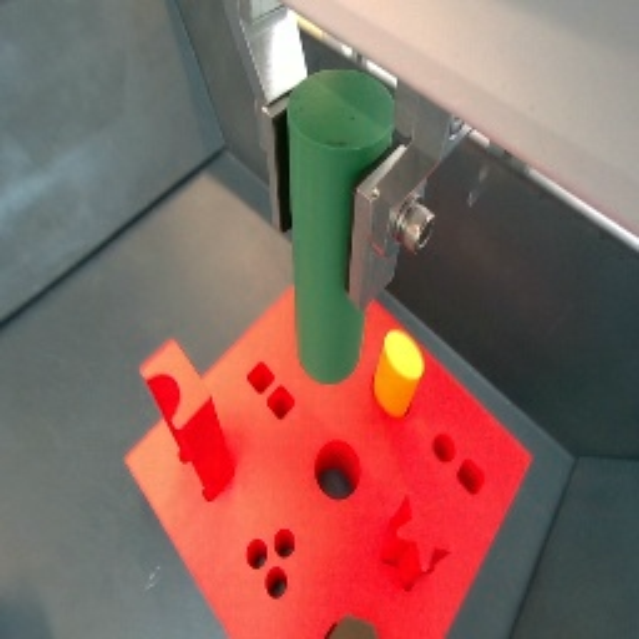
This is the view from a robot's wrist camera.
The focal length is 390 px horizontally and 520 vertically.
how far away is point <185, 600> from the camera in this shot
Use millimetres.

306 millimetres

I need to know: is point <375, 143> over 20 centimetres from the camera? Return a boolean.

false

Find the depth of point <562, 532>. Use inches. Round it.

13 inches

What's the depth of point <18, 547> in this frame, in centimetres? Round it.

32 centimetres

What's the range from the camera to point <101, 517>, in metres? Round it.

0.33 metres

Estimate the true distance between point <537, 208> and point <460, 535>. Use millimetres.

192 millimetres

